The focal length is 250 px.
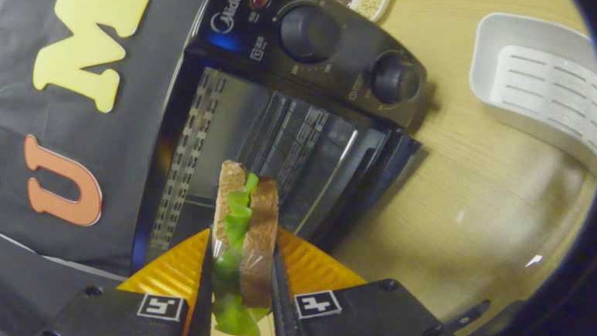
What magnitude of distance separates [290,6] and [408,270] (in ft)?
0.78

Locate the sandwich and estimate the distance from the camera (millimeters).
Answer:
(243,234), 117 millimeters

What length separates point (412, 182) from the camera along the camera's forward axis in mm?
213

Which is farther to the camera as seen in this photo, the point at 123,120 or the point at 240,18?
the point at 123,120

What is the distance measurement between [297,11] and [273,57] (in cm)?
3.1

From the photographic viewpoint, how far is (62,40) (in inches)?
11.47

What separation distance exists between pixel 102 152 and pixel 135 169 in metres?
0.10

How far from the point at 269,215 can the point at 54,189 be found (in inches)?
29.39

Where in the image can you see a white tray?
[543, 88]

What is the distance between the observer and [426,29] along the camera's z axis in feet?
0.65

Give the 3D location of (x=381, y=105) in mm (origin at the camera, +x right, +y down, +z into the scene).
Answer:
(59, -45, 158)

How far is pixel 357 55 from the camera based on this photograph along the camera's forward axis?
0.13 m

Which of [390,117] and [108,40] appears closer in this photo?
[390,117]

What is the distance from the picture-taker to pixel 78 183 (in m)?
0.47

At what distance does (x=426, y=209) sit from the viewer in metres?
0.20

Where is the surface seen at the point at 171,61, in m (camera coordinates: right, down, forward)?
(-0.261, -0.254, 0.424)

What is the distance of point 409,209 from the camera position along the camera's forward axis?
0.693ft

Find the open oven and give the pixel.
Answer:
[281, 111]

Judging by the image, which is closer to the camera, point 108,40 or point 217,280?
point 217,280

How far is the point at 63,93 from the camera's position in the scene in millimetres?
351
